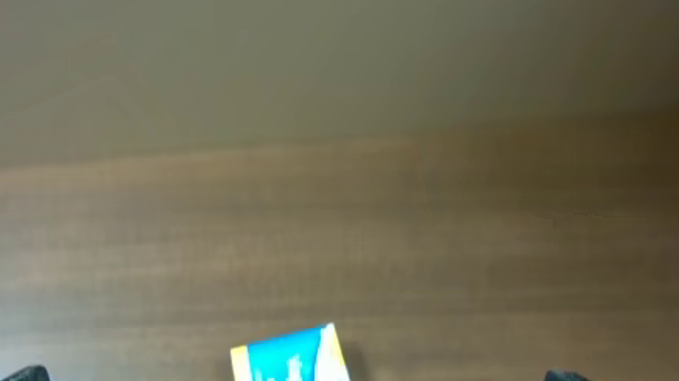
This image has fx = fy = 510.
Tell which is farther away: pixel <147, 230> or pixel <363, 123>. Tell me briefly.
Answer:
It would be pixel <363, 123>.
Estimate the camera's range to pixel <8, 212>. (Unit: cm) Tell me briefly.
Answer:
About 51.5 cm.
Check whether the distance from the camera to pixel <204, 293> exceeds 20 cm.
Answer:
yes
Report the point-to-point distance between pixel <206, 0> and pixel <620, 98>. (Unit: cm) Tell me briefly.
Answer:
It comes to 46.5 cm.
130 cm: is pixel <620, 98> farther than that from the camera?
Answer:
no
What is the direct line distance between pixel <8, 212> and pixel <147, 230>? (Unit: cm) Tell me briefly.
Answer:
Best guess: 16.4 cm.
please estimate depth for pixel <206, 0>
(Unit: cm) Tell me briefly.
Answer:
45.5 cm.
